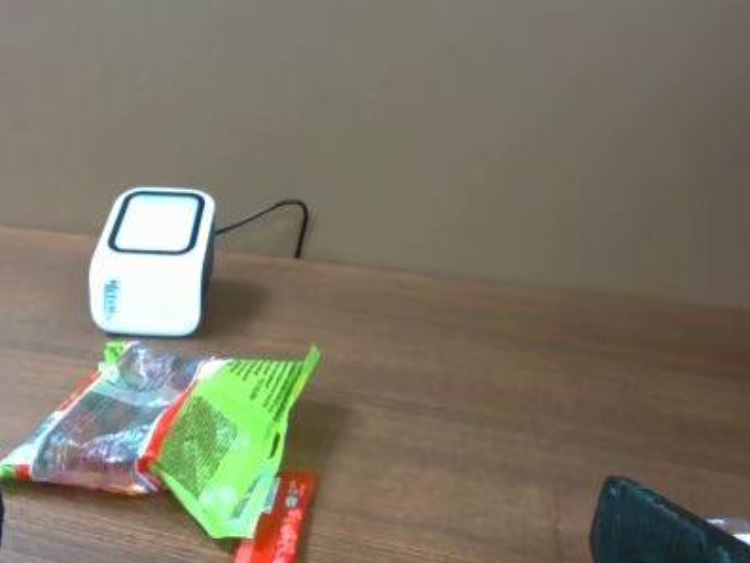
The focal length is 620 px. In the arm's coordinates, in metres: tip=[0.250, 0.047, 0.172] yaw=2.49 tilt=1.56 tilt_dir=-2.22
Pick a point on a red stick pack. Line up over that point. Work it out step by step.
Red stick pack: pixel (273, 546)
Where the gripper would land: below the picture
Error right in the picture: about -0.005 m
Error up in the picture: about 0.151 m
Picture right, in the arm's axes = (cos(yaw), sin(yaw)) = (cos(2.49), sin(2.49)) = (-0.795, 0.606)
Picture up, in the arm's axes = (-sin(yaw), cos(yaw)) = (-0.606, -0.795)
Move = error right * picture right + error up * picture up = -0.005 * (-0.795, 0.606) + 0.151 * (-0.606, -0.795) = (-0.088, -0.123) m
New position = tip + move = (0.250, 0.047) + (-0.088, -0.123) = (0.162, -0.076) m
Distance to move = sqrt((-0.088)^2 + (-0.123)^2) = 0.151 m
Lined up before moving (within 0.02 m)? 0.151 >= 0.02, so no
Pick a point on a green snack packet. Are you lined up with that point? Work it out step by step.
Green snack packet: pixel (171, 427)
Where the gripper would land: below the picture
Error right in the picture: about -0.063 m
Error up in the picture: about 0.193 m
Picture right, in the arm's axes = (cos(yaw), sin(yaw)) = (cos(2.49), sin(2.49)) = (-0.795, 0.606)
Picture up, in the arm's axes = (-sin(yaw), cos(yaw)) = (-0.606, -0.795)
Move = error right * picture right + error up * picture up = -0.063 * (-0.795, 0.606) + 0.193 * (-0.606, -0.795) = (-0.067, -0.192) m
New position = tip + move = (0.250, 0.047) + (-0.067, -0.192) = (0.183, -0.145) m
Distance to move = sqrt((-0.067)^2 + (-0.192)^2) = 0.203 m
Lined up (within 0.02 m)? 0.203 >= 0.02, so no
